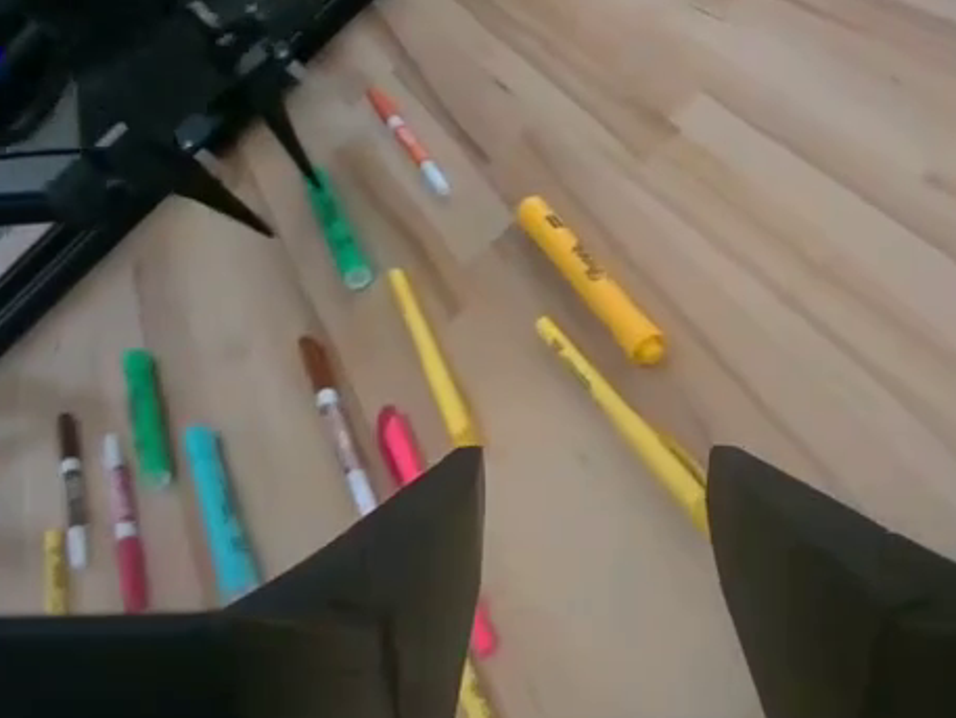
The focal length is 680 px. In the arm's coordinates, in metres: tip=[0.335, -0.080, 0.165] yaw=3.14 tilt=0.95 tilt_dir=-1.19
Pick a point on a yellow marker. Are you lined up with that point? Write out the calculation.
Yellow marker: pixel (636, 333)
Where the gripper would land, going straight down: (787, 613)
Error right in the image ≈ -0.042 m
Error up in the image ≈ 0.119 m
Image right, in the arm's axes = (cos(yaw), sin(yaw)) = (cos(3.14), sin(3.14)) = (-1.000, 0.002)
Image up, in the arm's axes = (-sin(yaw), cos(yaw)) = (-0.002, -1.000)
Move = error right * image right + error up * image up = -0.042 * (-1.000, 0.002) + 0.119 * (-0.002, -1.000) = (0.042, -0.119) m
New position = tip + move = (0.335, -0.080) + (0.042, -0.119) = (0.377, -0.199) m
Distance to move = sqrt(0.042^2 + (-0.119)^2) = 0.126 m
Lined up (within 0.02 m)? 0.126 >= 0.02, so no
